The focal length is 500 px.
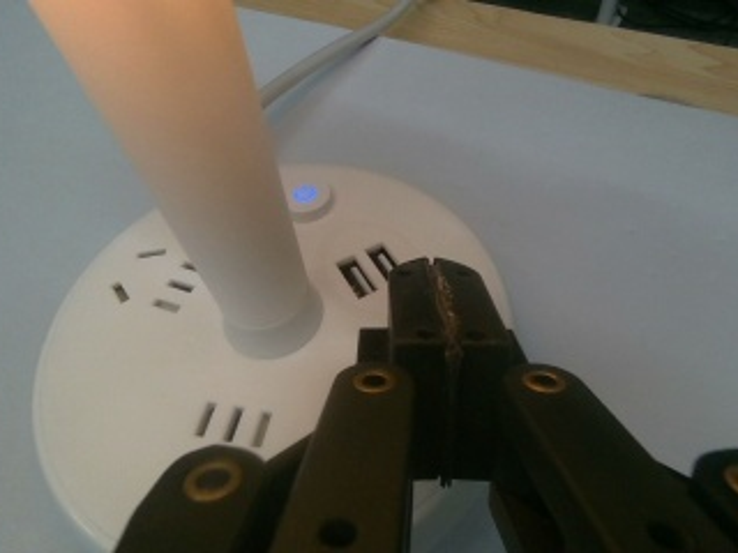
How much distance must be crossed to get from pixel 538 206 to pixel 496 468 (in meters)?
0.122

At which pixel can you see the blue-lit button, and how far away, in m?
(307,197), 0.143 m

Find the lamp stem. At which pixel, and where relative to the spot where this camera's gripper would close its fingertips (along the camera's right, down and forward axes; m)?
[204,173], offset (-0.036, -0.024, -0.037)

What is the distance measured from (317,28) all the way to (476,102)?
10.8 centimetres

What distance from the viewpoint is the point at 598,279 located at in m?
0.159

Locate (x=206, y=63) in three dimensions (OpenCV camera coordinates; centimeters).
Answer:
(-2.1, -2.7, 6.4)

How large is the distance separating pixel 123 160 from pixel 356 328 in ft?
0.493

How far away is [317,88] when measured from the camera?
0.769 ft

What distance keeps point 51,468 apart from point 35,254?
0.107 metres

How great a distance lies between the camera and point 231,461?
6.1 centimetres

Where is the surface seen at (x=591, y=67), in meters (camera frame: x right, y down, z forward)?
(0.121, -0.114, 0.269)

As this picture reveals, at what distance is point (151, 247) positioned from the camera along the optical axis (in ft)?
0.457

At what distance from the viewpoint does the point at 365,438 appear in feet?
0.202

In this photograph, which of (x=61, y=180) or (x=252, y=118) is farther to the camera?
(x=61, y=180)

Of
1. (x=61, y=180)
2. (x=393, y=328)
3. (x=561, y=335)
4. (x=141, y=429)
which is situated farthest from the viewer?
(x=61, y=180)

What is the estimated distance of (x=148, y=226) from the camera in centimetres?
14.4

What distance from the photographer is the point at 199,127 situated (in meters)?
0.069

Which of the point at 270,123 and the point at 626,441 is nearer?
the point at 626,441

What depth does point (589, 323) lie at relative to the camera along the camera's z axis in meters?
0.150
